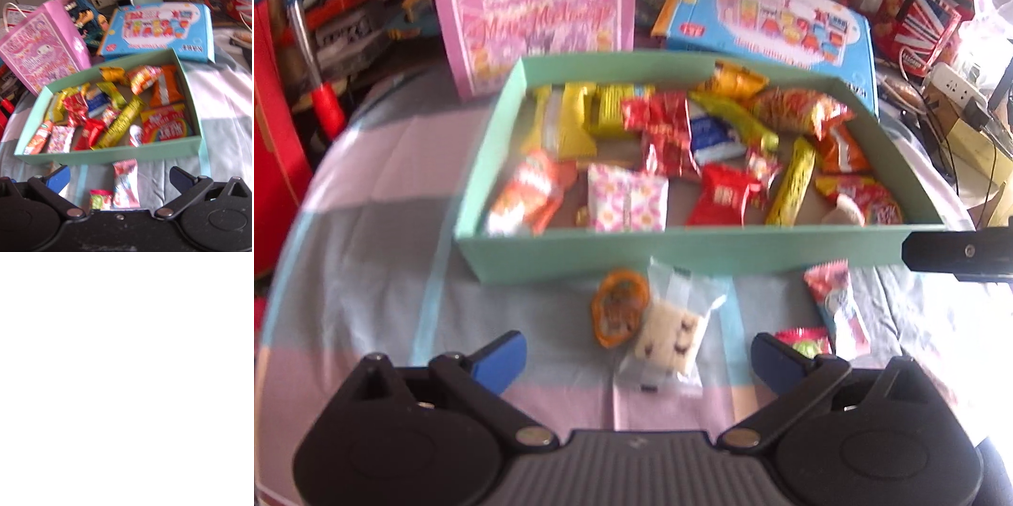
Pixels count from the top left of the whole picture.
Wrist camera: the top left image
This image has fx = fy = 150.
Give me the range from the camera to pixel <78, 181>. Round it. 26 centimetres
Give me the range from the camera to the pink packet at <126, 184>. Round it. 22 centimetres
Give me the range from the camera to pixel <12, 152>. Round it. 38 centimetres
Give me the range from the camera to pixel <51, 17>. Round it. 28 centimetres
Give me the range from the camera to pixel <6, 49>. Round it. 31 centimetres
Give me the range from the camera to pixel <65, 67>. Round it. 41 centimetres
